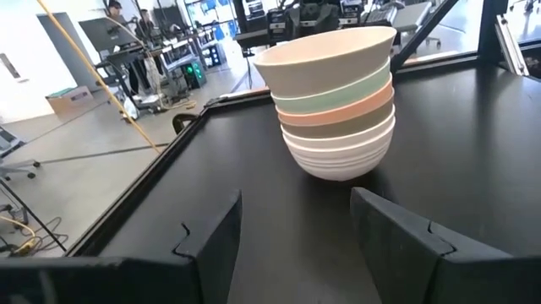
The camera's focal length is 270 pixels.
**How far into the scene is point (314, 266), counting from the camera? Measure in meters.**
Roughly 0.287 m

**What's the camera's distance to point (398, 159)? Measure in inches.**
Roughly 16.1 in

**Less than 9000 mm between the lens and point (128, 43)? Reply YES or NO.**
YES

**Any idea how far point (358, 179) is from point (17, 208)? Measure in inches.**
Roughly 126.5 in

